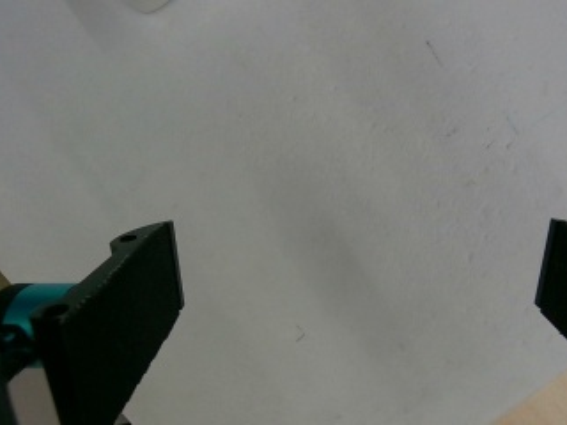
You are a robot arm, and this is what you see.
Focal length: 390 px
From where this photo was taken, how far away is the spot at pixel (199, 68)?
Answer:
7 in
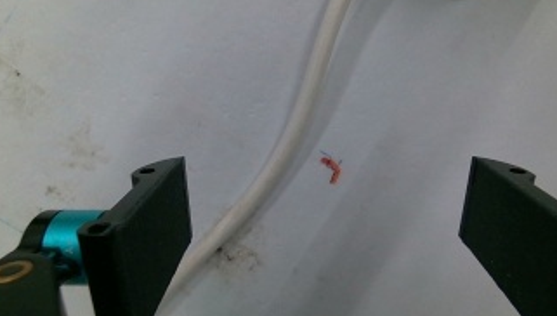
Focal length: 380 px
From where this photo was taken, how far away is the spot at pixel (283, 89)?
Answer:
6 in
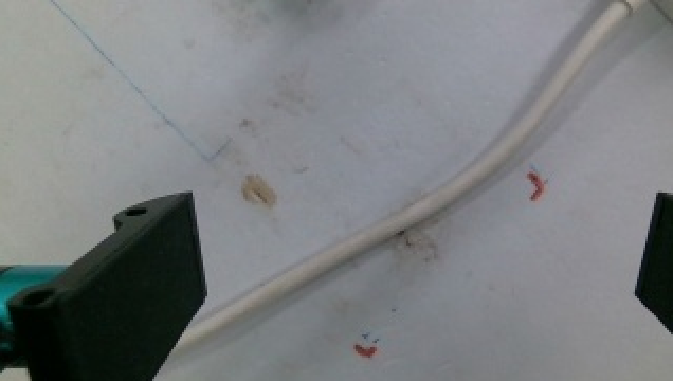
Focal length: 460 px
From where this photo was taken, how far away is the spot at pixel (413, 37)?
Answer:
7 in
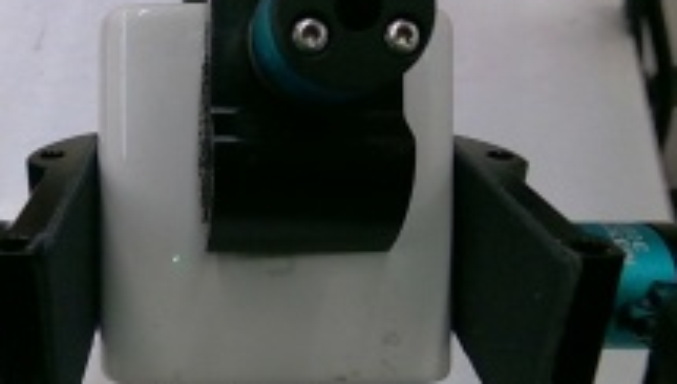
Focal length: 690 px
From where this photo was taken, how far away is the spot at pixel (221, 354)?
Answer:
3 in
